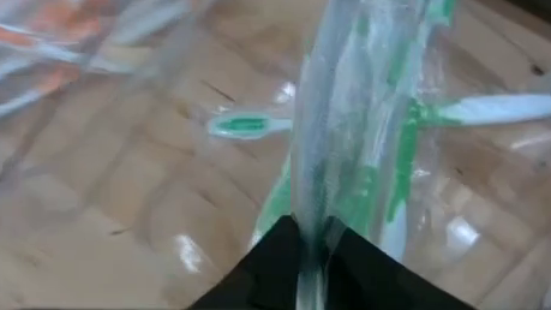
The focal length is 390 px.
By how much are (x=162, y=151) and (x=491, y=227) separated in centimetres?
18.7

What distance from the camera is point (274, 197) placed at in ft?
0.722

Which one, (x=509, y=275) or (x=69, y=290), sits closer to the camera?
(x=509, y=275)

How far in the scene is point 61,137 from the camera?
0.245 metres

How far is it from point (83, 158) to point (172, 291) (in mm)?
99

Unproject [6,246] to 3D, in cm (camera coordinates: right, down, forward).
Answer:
(-17.4, 5.9, 24.7)

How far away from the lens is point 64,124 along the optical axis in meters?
0.245

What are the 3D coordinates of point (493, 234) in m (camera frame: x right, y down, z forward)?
(0.113, 0.042, 0.201)

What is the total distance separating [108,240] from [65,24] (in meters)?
0.138

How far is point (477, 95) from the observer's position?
206mm

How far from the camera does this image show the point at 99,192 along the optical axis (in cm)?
23.9

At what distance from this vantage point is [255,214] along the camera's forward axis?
8.78 inches

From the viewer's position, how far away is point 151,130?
0.775 feet

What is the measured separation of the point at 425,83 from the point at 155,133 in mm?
156

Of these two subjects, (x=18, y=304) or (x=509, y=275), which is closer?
(x=509, y=275)

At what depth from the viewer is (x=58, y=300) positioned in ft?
0.784

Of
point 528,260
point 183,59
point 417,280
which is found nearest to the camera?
point 417,280

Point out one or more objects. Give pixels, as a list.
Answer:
- wrapped green toothbrush (367, 81)
